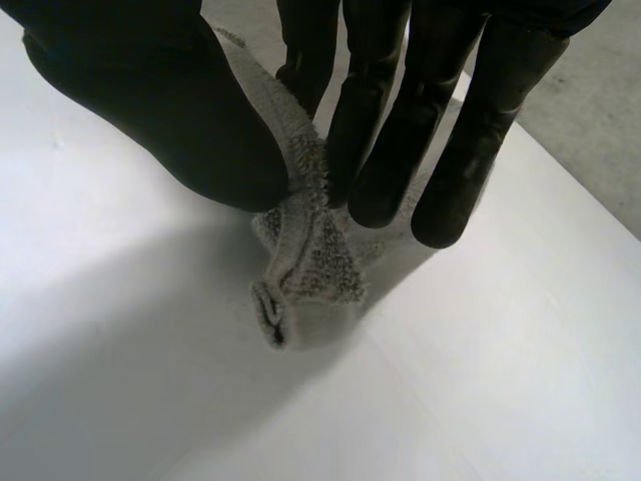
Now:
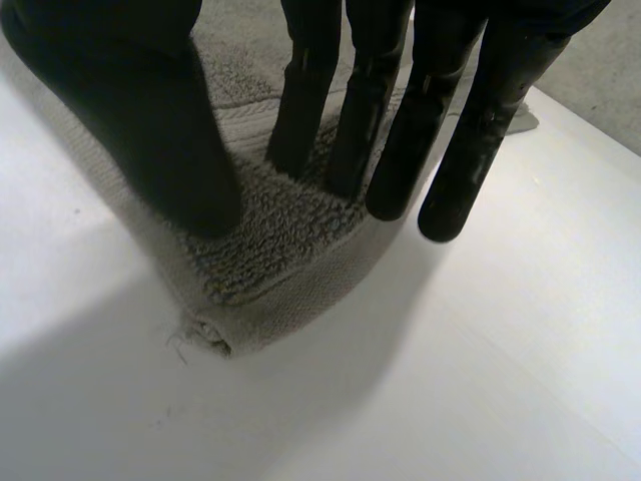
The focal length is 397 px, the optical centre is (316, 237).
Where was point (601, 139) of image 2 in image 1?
[622, 237]
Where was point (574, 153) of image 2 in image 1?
[593, 253]
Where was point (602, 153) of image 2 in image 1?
[620, 254]
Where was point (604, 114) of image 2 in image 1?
[630, 211]
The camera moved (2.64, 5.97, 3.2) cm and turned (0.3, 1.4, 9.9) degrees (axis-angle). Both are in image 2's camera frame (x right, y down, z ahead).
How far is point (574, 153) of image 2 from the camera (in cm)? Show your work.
Match in image 1: (593, 253)
Lens distortion: small
With the camera's turn undone = (593, 253) rotated by (-0.3, -1.4, -9.9) degrees = (578, 209)
Parallax in y = 209 - 153 = 56 px
Pixels from centre = 209 - 237 = -28 px
Depth = (focal length * move down - pixels from centre * move ahead) / parallax = (397 * 5.97 - (-28) * 3.2) / 56 = (2370.09 - (-89.6)) / 56 = 2459.69 / 56 = 43.9 cm
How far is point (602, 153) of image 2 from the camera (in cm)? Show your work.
Match in image 1: (620, 254)
Lens distortion: small
With the camera's turn undone = (620, 254) rotated by (-0.3, -1.4, -9.9) degrees = (604, 205)
Parallax in y = 205 - 153 = 52 px
Pixels from centre = 205 - 237 = -32 px
Depth = (focal length * move down - pixels from centre * move ahead) / parallax = (397 * 5.97 - (-32) * 3.2) / 52 = (2370.09 - (-102.4)) / 52 = 2472.49 / 52 = 47.5 cm
